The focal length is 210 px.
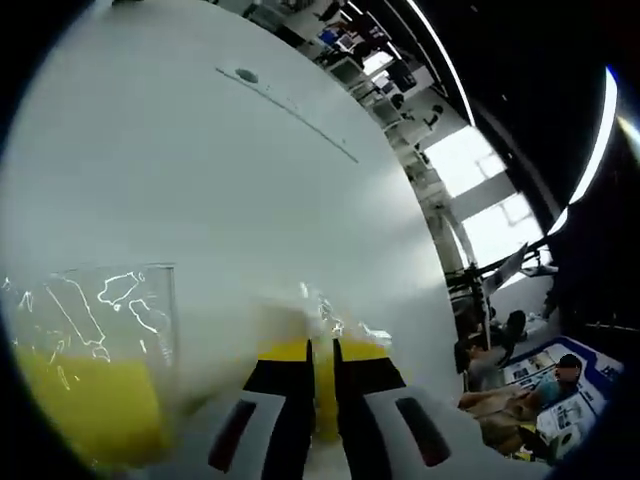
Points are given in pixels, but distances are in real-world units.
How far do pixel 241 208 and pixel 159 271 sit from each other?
75 mm

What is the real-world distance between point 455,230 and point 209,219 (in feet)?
15.871

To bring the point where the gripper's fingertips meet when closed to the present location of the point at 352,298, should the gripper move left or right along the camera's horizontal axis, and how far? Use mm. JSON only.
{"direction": "right", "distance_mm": 30}

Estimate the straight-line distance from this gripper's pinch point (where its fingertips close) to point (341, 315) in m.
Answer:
0.055

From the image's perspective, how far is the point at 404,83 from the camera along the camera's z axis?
250.5 centimetres

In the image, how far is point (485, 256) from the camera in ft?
11.404

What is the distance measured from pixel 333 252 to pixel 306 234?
3.5 centimetres

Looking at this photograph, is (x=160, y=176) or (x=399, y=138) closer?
(x=160, y=176)

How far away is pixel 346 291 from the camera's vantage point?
0.193 metres

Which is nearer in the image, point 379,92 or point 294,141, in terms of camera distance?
point 294,141

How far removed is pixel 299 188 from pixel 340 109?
1.356 feet

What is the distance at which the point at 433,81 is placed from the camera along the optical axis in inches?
167.42

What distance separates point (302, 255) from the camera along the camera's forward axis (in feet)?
0.558

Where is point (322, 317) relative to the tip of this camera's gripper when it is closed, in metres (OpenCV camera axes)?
(0.001, 0.010, 0.033)

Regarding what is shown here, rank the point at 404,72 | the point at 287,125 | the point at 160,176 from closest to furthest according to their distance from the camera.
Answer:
the point at 160,176 → the point at 287,125 → the point at 404,72

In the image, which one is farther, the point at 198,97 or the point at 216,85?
the point at 216,85

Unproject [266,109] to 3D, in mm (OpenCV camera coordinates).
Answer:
(-72, -164, 222)

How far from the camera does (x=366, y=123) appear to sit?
662 mm

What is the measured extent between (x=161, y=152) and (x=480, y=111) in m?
5.439

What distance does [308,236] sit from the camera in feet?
0.607

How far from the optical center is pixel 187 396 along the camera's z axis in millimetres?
65

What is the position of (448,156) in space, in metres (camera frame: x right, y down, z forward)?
(3.077, -2.068, 4.282)

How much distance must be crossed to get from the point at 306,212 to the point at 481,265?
470.4 centimetres

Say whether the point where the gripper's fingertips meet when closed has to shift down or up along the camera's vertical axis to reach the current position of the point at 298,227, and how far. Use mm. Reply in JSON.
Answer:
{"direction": "up", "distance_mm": 61}

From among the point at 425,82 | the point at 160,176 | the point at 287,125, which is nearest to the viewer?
the point at 160,176

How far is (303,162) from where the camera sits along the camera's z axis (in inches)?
9.10

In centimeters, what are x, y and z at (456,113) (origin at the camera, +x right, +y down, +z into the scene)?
(360.5, -344.5, 414.6)
